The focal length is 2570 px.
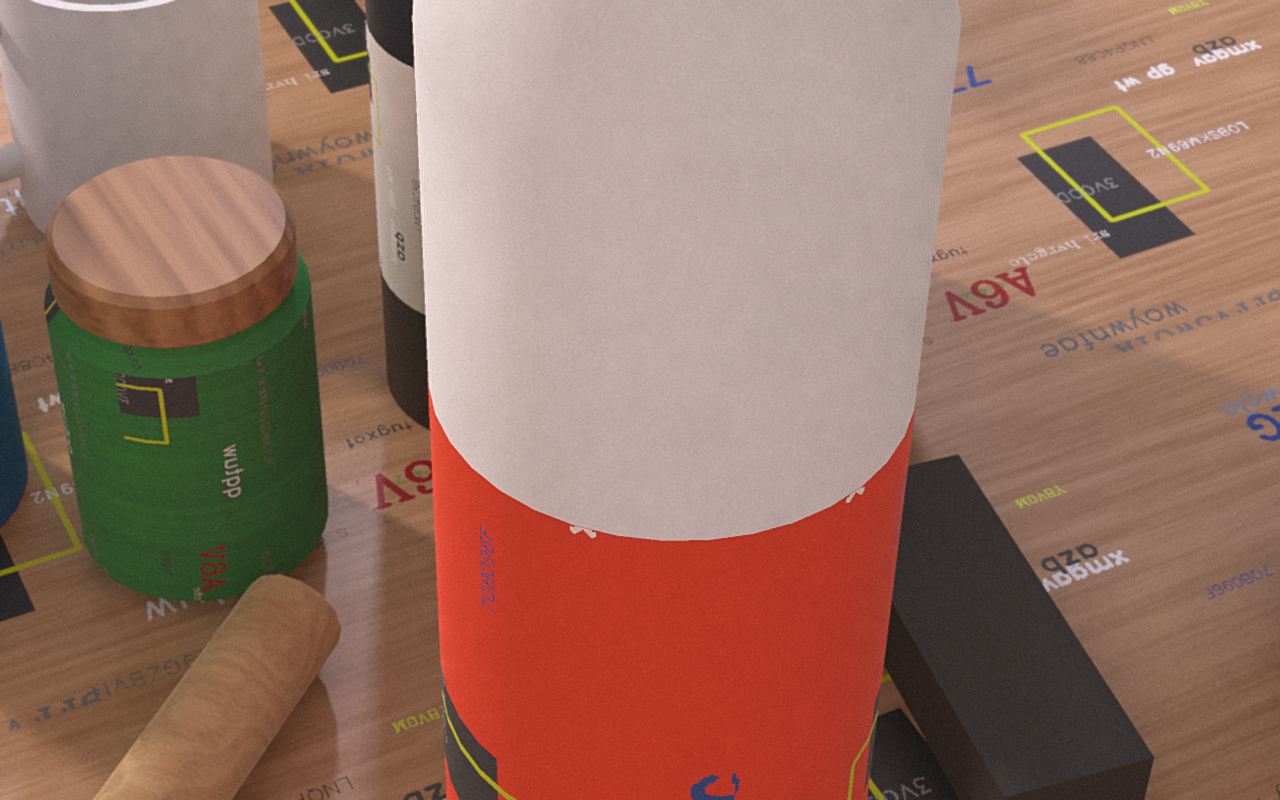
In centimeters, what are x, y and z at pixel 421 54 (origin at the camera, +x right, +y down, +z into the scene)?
(-3.4, -5.4, 40.3)

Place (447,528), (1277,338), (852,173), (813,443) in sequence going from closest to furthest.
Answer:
(852,173), (813,443), (447,528), (1277,338)

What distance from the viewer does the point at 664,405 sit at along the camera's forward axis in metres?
0.411

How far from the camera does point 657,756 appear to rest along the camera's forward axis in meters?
0.468

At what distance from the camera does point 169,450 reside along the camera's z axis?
0.591 meters

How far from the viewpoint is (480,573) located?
459mm

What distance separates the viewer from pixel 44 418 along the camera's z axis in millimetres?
682

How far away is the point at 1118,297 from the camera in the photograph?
0.729 m

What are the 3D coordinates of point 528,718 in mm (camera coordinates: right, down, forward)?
(-21, 59, 473)

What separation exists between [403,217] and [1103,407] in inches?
7.78

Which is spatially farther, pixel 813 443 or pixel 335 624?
pixel 335 624

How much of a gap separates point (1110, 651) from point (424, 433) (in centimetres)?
18.7

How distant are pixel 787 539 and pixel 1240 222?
1.187 feet

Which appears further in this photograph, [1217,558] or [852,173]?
[1217,558]

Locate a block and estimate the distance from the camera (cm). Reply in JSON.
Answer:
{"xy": [997, 658], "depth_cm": 59.4}

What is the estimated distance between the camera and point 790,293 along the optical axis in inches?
15.75

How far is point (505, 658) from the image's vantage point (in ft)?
1.531

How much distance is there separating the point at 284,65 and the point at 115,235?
23.5cm
